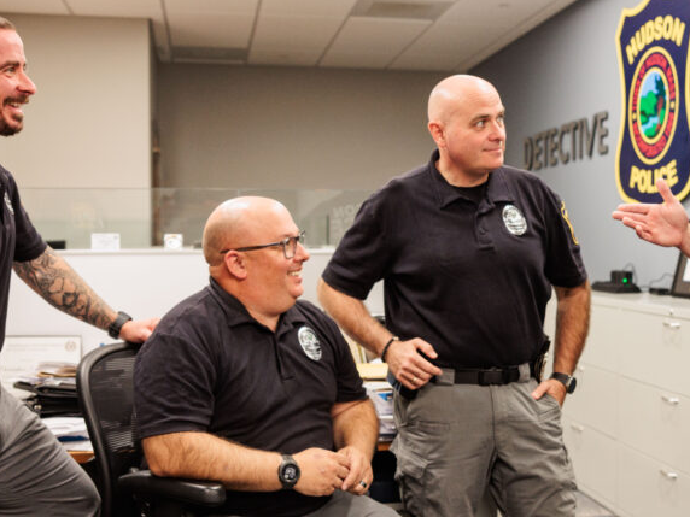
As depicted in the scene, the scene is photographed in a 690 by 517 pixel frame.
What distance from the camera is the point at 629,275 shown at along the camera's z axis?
14.2 ft

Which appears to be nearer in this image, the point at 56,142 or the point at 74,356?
the point at 74,356

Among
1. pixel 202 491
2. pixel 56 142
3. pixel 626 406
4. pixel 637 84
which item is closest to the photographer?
pixel 202 491

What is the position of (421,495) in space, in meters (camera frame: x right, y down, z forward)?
(0.18, 0.55, 2.05)

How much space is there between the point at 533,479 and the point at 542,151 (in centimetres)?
436

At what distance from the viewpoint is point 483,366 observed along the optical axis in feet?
6.72

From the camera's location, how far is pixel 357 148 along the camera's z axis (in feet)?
27.3

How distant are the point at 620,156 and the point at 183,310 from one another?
11.6 ft

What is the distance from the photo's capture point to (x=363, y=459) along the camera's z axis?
1907 millimetres

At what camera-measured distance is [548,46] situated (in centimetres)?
604

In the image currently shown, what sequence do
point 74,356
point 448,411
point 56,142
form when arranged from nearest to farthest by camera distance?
1. point 448,411
2. point 74,356
3. point 56,142

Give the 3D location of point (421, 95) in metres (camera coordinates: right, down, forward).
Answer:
(0.71, -1.48, 8.37)

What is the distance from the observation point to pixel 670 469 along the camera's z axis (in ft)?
11.0

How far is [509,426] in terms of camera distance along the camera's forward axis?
203cm

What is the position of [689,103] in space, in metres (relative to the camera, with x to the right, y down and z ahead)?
(1.59, -0.72, 4.14)

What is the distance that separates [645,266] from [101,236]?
2719mm

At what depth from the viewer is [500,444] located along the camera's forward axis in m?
2.03

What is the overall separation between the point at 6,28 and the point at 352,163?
6413mm

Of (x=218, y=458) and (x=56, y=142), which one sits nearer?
(x=218, y=458)

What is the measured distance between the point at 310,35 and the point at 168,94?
1.82m

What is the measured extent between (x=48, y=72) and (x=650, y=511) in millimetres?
4967

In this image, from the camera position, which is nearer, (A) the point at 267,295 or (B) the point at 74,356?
(A) the point at 267,295

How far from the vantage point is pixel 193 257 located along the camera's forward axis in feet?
10.7
